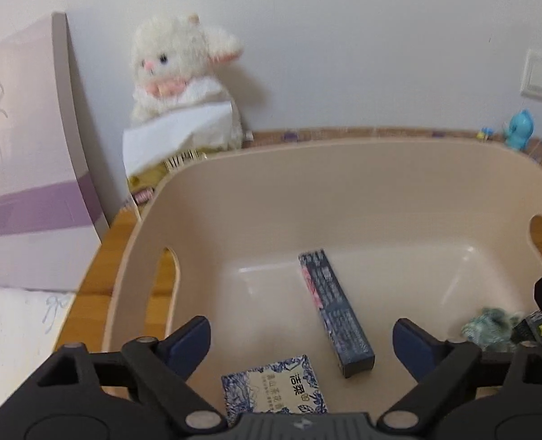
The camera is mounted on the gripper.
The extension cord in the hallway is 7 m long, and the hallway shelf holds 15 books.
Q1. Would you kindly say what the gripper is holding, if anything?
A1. Nothing

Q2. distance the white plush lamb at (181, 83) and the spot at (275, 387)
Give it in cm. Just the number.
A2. 36.7

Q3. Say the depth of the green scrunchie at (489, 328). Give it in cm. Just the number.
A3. 20.3

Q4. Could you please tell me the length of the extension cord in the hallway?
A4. 7 m

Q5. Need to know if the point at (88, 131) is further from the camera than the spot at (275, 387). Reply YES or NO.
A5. YES

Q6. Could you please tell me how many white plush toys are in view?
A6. One

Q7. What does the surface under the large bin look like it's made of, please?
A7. Wood

